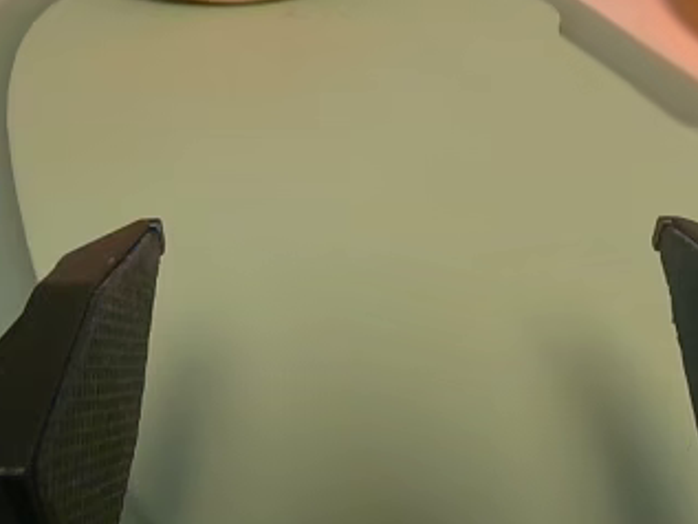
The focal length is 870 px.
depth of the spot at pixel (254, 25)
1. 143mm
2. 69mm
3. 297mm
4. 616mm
3
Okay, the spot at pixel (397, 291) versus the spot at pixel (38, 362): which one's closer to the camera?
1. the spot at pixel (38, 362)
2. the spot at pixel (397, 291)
1
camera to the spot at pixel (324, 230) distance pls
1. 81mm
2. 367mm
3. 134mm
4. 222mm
4
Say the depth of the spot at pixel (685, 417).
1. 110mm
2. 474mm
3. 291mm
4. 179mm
4
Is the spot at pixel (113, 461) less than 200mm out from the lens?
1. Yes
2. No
1
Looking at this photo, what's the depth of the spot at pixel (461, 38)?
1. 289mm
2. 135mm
1
